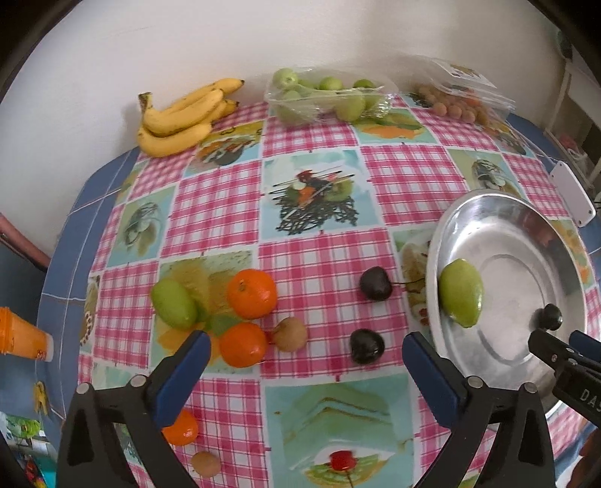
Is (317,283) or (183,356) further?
(317,283)

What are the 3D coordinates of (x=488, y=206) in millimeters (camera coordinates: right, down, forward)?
(191, -60, 177)

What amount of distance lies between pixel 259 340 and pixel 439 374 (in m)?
0.120

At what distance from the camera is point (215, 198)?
253 mm

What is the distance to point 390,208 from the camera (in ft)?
0.708

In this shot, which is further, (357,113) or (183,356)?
(357,113)

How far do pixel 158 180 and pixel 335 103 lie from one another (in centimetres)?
28.7

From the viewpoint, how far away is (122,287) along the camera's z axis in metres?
0.222

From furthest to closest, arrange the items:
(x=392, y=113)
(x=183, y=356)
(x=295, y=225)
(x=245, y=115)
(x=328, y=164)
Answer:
(x=245, y=115) > (x=392, y=113) > (x=328, y=164) > (x=295, y=225) > (x=183, y=356)

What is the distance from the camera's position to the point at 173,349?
183 millimetres

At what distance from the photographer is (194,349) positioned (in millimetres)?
89

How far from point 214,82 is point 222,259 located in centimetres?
35.0

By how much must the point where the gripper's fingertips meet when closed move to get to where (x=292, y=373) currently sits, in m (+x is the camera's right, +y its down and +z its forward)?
(-0.009, 0.050, 0.034)

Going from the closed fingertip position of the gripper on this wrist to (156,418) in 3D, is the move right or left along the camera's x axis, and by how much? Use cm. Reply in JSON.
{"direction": "left", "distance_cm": 5.0}

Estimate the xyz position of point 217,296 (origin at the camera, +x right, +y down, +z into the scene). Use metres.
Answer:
(-0.080, 0.030, 0.200)

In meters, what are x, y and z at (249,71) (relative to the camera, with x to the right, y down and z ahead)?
(-0.099, -0.347, 0.300)

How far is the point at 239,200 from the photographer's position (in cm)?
24.5

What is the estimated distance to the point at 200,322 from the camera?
7.55 inches

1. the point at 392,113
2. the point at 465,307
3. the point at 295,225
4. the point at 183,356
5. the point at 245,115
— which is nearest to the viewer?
the point at 183,356

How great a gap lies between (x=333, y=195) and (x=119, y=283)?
0.283 meters

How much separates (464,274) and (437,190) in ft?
0.394

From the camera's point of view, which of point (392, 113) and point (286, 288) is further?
point (392, 113)

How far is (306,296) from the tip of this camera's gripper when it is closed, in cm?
6.0

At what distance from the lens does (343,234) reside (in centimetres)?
20.9

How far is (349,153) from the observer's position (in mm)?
254

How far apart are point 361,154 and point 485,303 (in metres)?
0.215

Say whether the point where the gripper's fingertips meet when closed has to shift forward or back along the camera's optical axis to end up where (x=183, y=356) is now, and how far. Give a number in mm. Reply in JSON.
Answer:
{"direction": "back", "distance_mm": 49}
